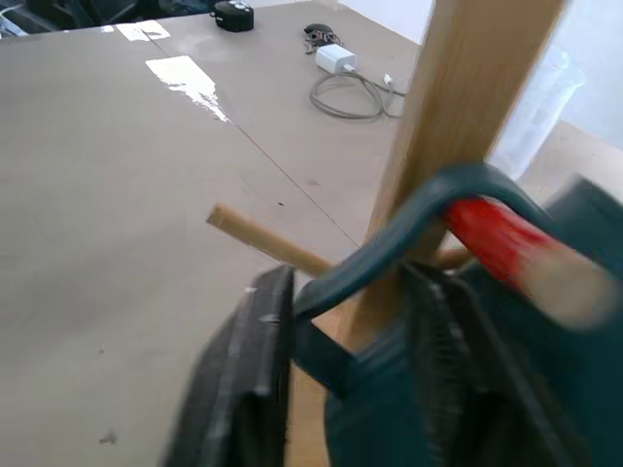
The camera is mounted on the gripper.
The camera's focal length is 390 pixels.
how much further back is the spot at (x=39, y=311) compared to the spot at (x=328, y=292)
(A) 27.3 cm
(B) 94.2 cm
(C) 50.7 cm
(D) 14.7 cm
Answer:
D
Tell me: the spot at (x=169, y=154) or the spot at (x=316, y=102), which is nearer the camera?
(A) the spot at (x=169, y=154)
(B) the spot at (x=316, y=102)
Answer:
A
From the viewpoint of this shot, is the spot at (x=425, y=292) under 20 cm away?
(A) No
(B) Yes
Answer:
B
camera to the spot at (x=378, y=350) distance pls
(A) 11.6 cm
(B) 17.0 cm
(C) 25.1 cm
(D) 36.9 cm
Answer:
A
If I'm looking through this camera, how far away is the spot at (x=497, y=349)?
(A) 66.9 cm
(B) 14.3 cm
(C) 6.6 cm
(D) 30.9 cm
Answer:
C
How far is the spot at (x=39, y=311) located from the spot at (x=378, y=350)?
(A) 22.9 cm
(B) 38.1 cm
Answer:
A
